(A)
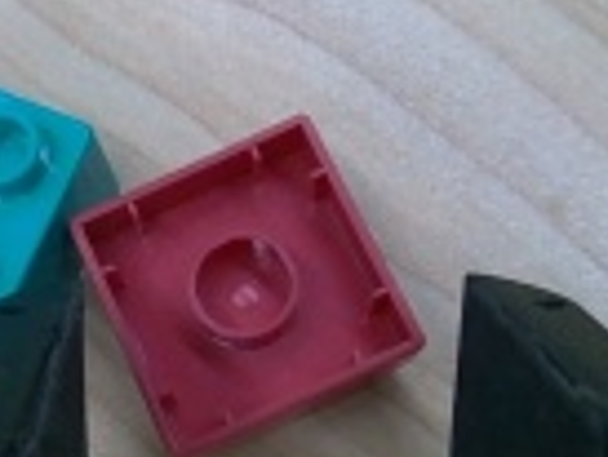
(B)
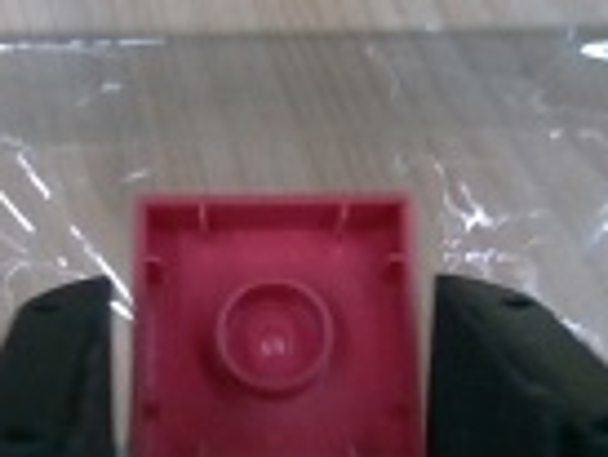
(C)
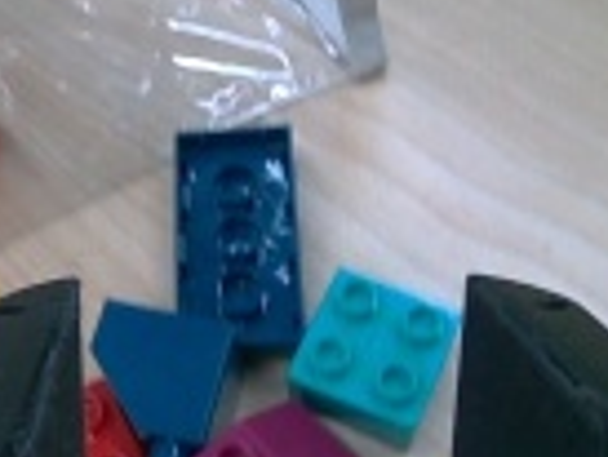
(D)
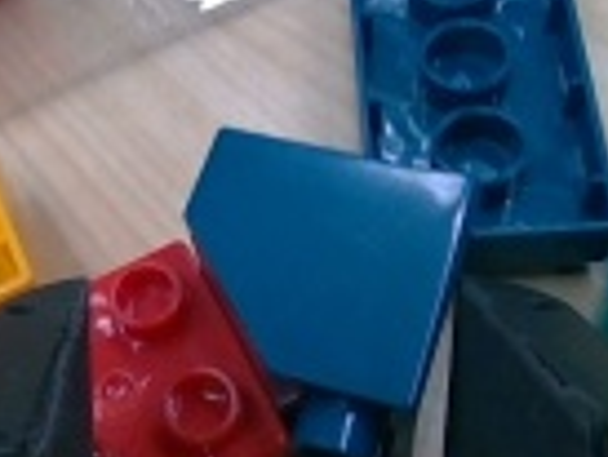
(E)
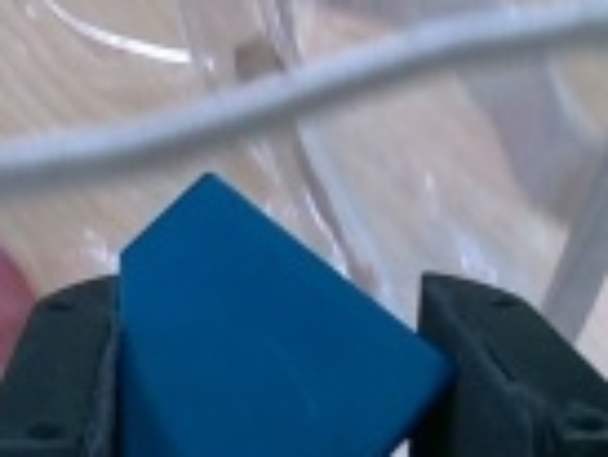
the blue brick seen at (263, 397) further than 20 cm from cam no
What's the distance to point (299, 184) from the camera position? 39.7 cm
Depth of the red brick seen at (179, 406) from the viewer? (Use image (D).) 10.9 cm
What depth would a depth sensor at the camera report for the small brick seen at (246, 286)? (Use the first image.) 11.5 cm
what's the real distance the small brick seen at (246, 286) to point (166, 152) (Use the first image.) 2.6 cm
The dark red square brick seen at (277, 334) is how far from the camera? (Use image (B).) 10.4 cm
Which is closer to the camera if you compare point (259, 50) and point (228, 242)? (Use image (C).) point (228, 242)
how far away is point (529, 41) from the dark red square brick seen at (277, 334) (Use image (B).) 15.9 cm
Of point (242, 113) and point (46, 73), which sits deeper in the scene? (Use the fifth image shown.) point (46, 73)
